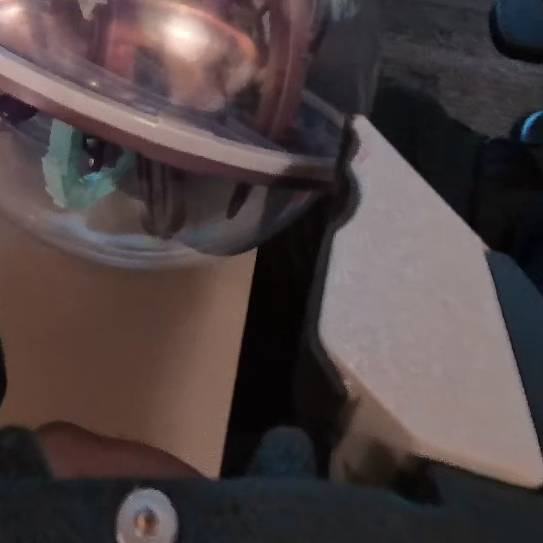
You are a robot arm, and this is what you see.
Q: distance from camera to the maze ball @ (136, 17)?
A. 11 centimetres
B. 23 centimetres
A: A. 11 centimetres
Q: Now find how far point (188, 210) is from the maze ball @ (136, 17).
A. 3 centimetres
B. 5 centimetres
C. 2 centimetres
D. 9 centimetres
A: B. 5 centimetres
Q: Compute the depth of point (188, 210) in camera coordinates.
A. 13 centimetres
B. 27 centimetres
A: A. 13 centimetres
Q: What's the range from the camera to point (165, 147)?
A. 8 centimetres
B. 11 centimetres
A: B. 11 centimetres
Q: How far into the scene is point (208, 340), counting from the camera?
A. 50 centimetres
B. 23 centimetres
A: B. 23 centimetres
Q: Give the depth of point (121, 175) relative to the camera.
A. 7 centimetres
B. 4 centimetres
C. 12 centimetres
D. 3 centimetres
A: C. 12 centimetres
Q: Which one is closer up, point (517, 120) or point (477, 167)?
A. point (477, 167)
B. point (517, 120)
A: A. point (477, 167)
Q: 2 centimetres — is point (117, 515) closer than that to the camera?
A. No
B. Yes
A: A. No
